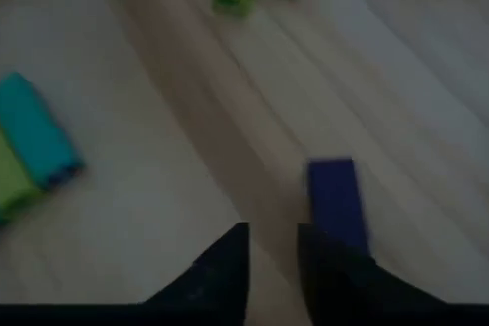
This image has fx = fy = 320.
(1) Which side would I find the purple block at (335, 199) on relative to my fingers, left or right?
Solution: Right.
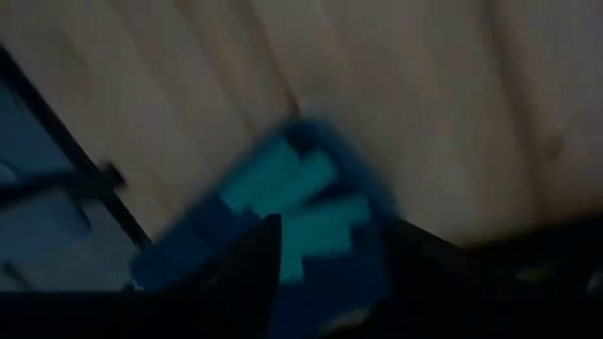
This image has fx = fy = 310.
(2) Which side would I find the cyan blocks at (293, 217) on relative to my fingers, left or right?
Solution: Left.
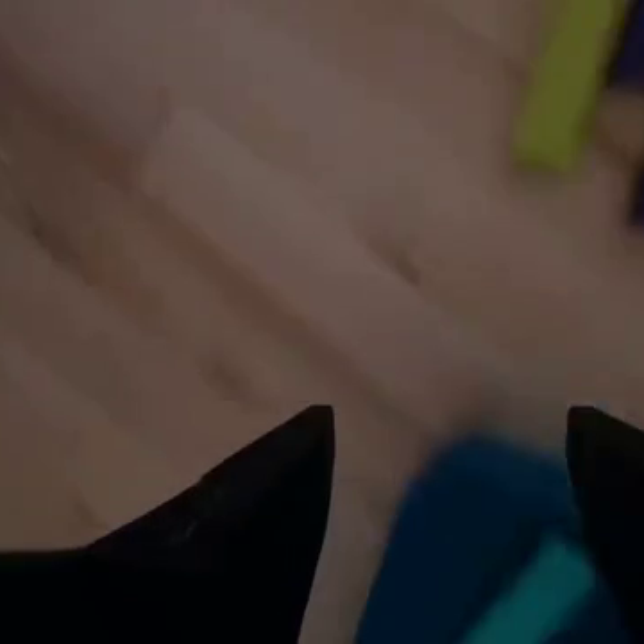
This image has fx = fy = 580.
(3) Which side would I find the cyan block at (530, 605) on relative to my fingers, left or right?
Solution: Right.
